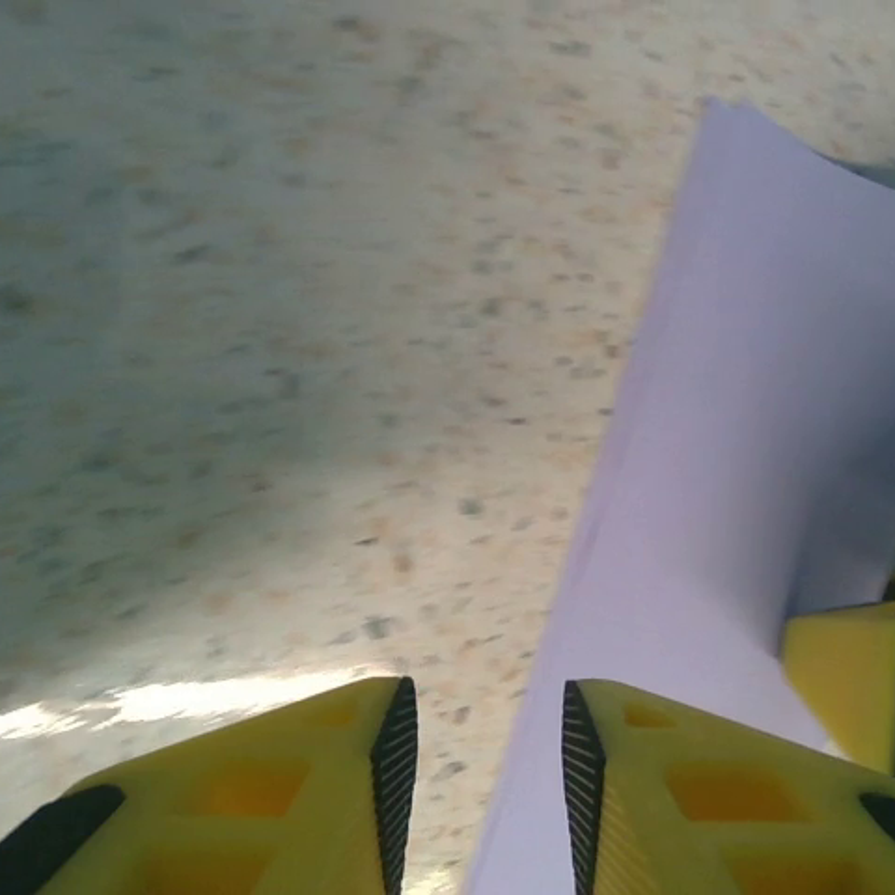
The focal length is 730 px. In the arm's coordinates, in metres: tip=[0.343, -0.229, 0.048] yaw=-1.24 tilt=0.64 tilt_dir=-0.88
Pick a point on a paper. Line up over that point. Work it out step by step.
Paper: at (817, 308)
Spot straight below the gripper: (365, 602)
Gap right in the picture ≈ 0.116 m
Gap up in the picture ≈ 0.044 m
Picture right, in the arm's axes = (cos(yaw), sin(yaw)) = (cos(-1.24), sin(-1.24)) = (0.325, -0.946)
Picture up, in the arm's axes = (-sin(yaw), cos(yaw)) = (0.946, 0.325)
Move = gap right × picture right + gap up × picture up = 0.116 × (0.325, -0.946) + 0.044 × (0.946, 0.325) = (0.079, -0.095) m
Goal = tip + move = (0.343, -0.229) + (0.079, -0.095) = (0.422, -0.324) m
Distance to move = √(0.079² + (-0.095)²) = 0.124 m
Lined up before the move (within 0.02 m)? 0.124 ≥ 0.02, so no
